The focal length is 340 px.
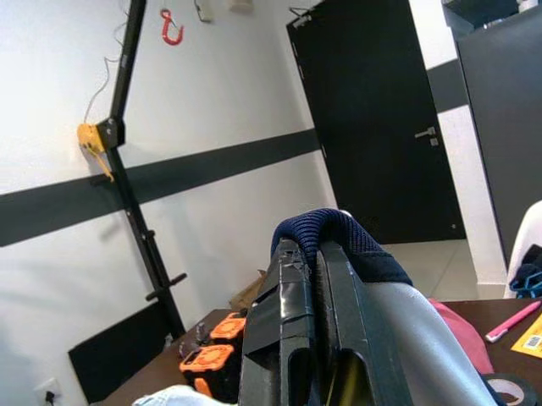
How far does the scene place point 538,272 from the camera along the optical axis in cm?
73.9

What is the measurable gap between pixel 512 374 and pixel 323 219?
18.39 inches

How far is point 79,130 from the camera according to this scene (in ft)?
5.218

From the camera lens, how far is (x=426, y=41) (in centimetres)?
163.0

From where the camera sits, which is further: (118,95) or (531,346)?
(118,95)

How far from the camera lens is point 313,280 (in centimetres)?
8.5

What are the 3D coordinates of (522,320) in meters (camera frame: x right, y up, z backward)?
(0.372, -0.181, -0.502)

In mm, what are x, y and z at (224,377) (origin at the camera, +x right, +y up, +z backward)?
(-67, -268, -505)

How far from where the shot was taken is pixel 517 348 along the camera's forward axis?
45.3 centimetres

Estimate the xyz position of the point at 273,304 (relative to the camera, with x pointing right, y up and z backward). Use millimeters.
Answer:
(1, -23, -74)

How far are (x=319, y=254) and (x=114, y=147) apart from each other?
161.0 centimetres

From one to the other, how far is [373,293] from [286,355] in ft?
0.169

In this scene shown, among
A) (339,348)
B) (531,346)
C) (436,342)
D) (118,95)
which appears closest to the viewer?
(339,348)

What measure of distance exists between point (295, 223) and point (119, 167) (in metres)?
1.578

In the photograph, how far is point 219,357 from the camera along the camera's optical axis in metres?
0.522

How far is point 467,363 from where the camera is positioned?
9.9cm

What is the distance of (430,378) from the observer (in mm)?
97

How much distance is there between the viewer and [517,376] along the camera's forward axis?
404 mm

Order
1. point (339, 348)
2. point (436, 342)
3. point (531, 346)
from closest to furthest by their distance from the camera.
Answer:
point (339, 348)
point (436, 342)
point (531, 346)

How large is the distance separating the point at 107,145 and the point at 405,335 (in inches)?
63.55

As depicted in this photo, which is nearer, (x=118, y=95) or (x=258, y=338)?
(x=258, y=338)

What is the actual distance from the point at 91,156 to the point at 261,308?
5.860 ft

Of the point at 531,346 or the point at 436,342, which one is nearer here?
the point at 436,342
